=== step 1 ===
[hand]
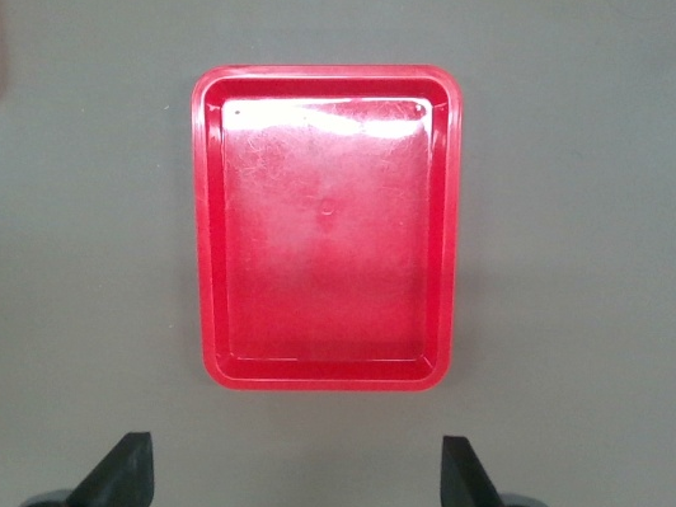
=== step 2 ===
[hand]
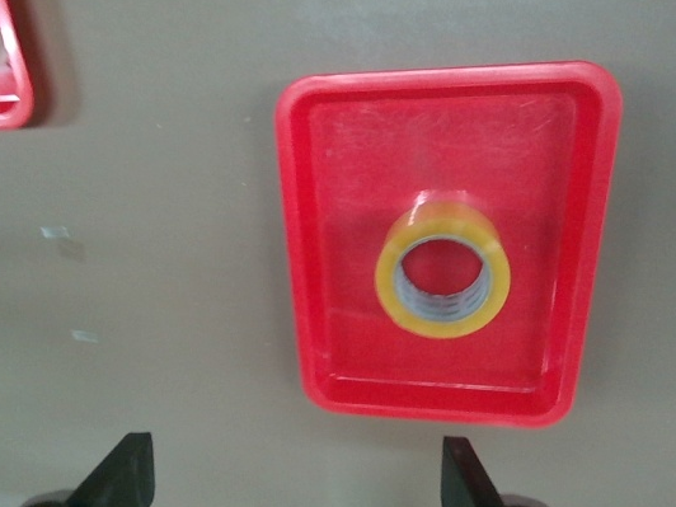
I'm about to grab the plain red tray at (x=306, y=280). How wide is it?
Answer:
Looks like 265 millimeters.
